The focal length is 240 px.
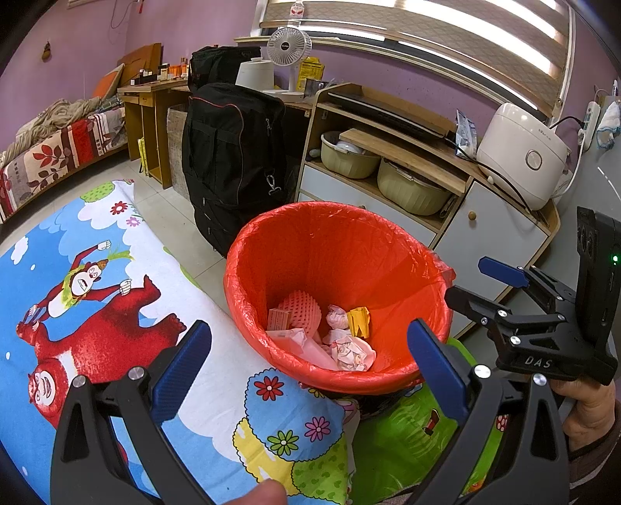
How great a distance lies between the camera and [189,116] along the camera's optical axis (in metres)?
0.723

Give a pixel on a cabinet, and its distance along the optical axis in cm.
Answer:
(485,241), 51.4 cm

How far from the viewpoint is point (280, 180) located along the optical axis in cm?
80.3

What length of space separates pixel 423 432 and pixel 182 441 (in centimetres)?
34.8

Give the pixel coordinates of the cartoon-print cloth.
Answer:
[116,310]

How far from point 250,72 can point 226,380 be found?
38.23 inches

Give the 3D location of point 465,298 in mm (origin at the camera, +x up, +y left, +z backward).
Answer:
(-30, -110, -142)

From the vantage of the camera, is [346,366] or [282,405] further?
[346,366]

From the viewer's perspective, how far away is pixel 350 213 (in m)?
0.349

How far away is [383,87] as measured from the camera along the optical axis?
720mm

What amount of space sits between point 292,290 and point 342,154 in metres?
0.455

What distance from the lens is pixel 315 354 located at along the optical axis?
315mm

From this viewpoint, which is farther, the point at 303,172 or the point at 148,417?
the point at 303,172

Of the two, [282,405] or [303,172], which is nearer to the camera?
[282,405]

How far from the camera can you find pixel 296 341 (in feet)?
0.985

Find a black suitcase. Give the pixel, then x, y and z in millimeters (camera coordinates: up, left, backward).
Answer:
(228, 163), at (299, 262, -707)

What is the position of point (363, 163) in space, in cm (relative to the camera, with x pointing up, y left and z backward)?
(27.7, -16.3, -67.3)

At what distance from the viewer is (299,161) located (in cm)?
82.2

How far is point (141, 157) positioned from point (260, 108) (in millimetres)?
1369

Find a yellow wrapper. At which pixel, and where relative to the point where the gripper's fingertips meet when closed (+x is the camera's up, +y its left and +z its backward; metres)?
(359,320), offset (-0.082, -0.090, -0.280)

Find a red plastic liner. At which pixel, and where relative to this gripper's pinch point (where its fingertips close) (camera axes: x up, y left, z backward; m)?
(341,248), offset (0.046, -0.052, -0.253)

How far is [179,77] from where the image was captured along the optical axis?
3.677 feet

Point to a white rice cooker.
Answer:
(522,155)
